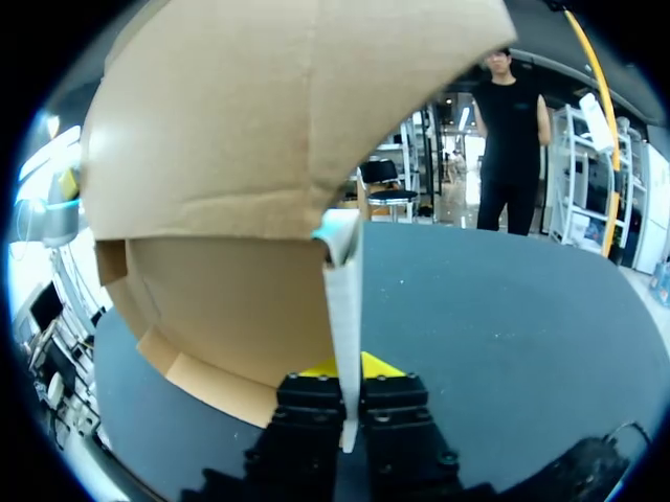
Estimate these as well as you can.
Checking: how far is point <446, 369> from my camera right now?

Roughly 16 cm.

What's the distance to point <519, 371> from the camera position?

About 14 cm.

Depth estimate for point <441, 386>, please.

Point <441, 386> sits about 15 cm away.

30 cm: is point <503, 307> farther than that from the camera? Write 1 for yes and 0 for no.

0

